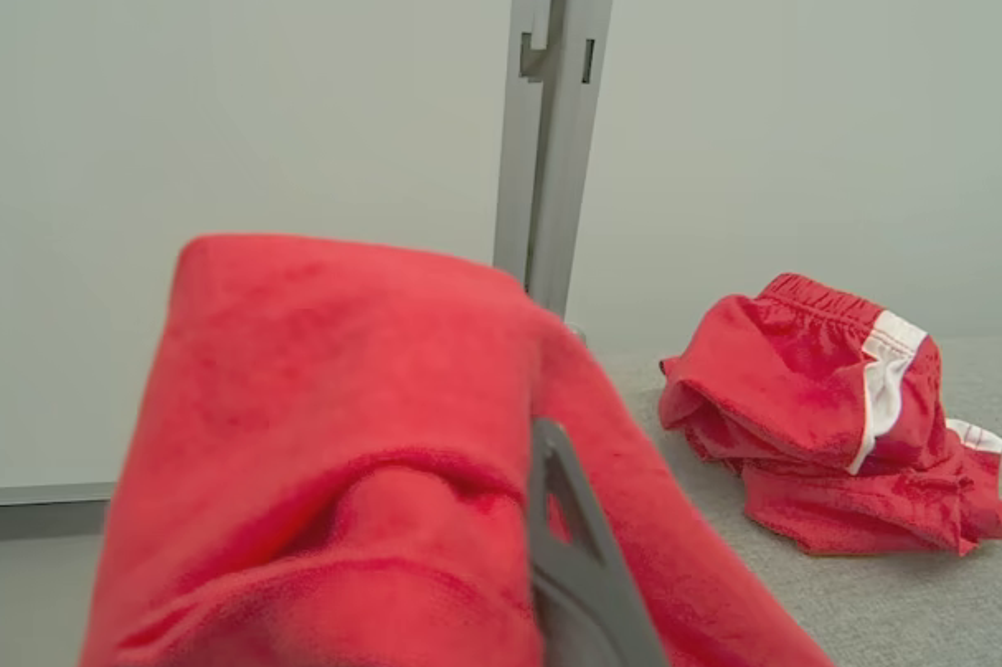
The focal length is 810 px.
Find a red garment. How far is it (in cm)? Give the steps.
Position in the image: (799, 402)
Endpoints: (721, 301), (954, 551)
Size in pixels = √((954 − 721)² + (551 − 301)²) = 342 px
True size ≈ 14.2 cm
Depth = focal length × true size ÷ size in pixels = 810 × 14.2 ÷ 342 = 33.6 cm
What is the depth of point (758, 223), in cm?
78.2
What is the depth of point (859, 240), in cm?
81.1
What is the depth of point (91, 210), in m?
0.660
